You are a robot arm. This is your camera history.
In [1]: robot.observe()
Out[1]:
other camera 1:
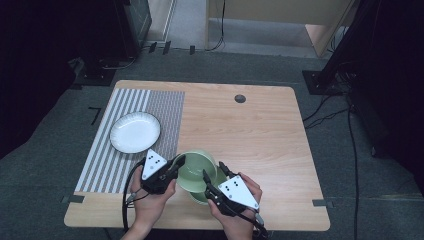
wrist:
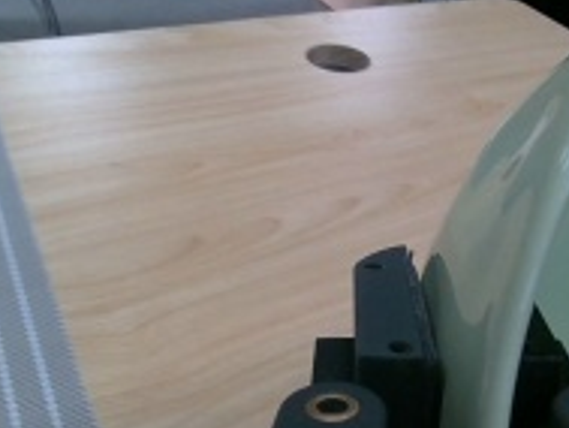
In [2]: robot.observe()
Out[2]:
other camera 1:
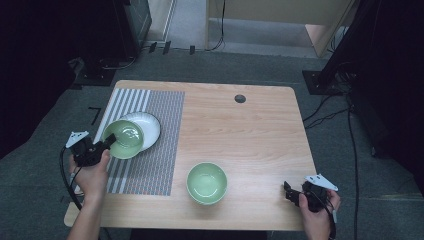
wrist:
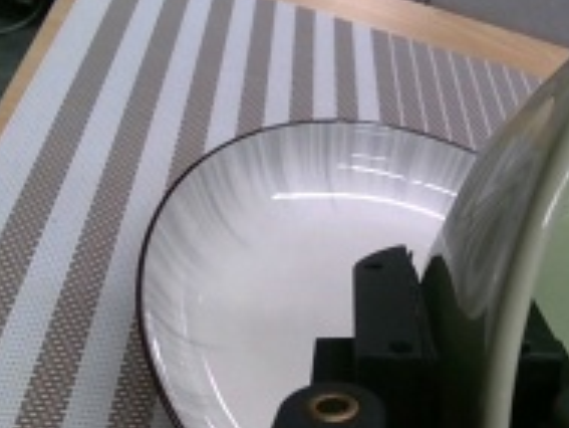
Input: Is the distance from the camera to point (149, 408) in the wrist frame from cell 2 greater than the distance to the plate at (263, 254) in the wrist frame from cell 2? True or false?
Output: false
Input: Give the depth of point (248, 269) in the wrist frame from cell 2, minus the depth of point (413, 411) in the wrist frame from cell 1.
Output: 0.155 m
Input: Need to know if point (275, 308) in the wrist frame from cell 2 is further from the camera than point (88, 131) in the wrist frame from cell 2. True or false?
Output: false
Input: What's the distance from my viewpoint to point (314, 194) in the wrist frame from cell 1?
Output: 0.368 m
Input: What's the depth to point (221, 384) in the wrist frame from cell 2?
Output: 0.189 m
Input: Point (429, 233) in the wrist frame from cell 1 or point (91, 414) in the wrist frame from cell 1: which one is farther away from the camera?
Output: point (429, 233) in the wrist frame from cell 1
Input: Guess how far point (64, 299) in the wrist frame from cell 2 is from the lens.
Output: 0.210 m
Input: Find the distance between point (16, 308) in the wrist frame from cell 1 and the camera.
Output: 0.289 m
